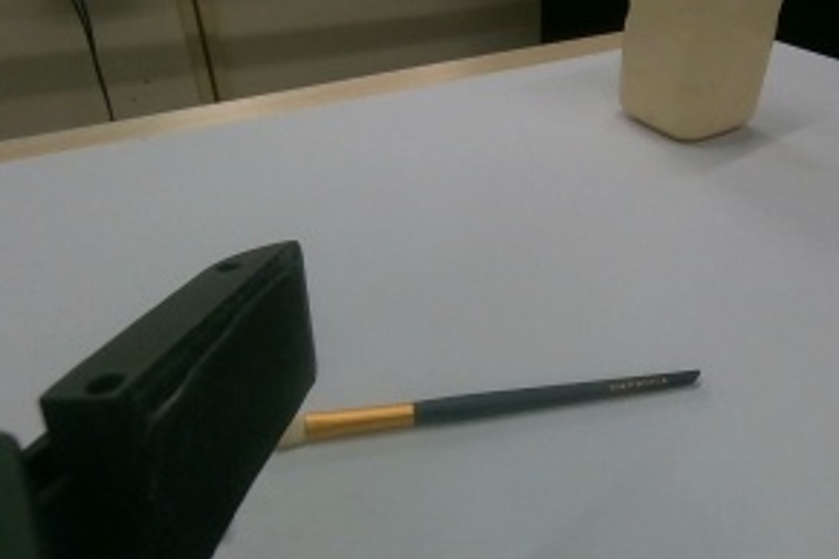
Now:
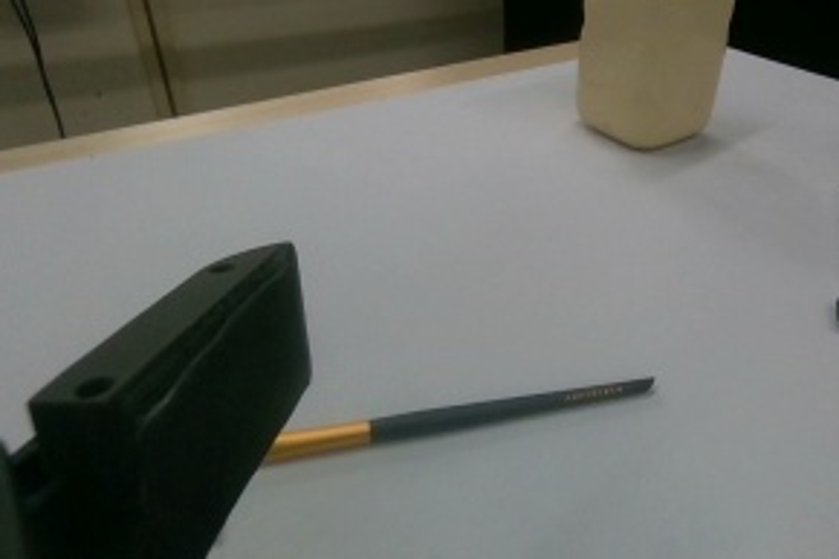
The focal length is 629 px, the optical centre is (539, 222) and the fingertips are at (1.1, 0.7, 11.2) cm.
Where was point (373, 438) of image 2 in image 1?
[417, 420]
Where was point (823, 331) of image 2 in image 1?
out of view
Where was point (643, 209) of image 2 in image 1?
[686, 201]
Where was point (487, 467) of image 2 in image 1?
[530, 454]
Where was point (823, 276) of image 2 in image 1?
out of view
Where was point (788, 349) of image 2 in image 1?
[836, 345]
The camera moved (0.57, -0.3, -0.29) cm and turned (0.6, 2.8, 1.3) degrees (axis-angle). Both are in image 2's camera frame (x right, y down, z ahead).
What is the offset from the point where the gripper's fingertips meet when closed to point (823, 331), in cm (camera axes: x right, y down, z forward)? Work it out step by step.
Same point in image 1: out of view, so can't triangulate
Depth by eye: about 28.6 cm
Right of the camera = (x - centre x) * depth / focal length = (823 - 539) * 28.6 / 629 = 12.9 cm
Down from the camera = (y - centre y) * depth / focal length = (331 - 222) * 28.6 / 629 = 5.0 cm
From the fingertips = (right, down, depth) - fingertips = (12.9, 5.0, 28.6) - (1.1, 0.7, 11.2) = (11.8, 4.3, 17.4) cm
Between the fingers? no
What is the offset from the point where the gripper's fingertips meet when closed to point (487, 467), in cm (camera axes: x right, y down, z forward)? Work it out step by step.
Same point in image 1: (530, 454)
Lens distortion: small
With the camera's turn undone = (530, 454) rotated by (-0.6, -2.8, -1.3) degrees = (504, 462)
Parallax in x = 504 - 487 = 17 px
Pixels from centre = 504 - 539 = -35 px
Depth = (focal length * move right - pixels from centre * move ahead) / parallax = (629 * 0.57 - (-35) * (-0.29)) / 17 = (358.53 - 10.15) / 17 = 348.38 / 17 = 20.5 cm
Right of the camera = (x - centre x) * depth / focal length = (487 - 539) * 20.5 / 629 = -1.7 cm
Down from the camera = (y - centre y) * depth / focal length = (467 - 222) * 20.5 / 629 = 8.0 cm
From the fingertips = (right, down, depth) - fingertips = (-1.7, 8.0, 20.5) - (1.1, 0.7, 11.2) = (-2.8, 7.3, 9.3) cm
Between the fingers? no
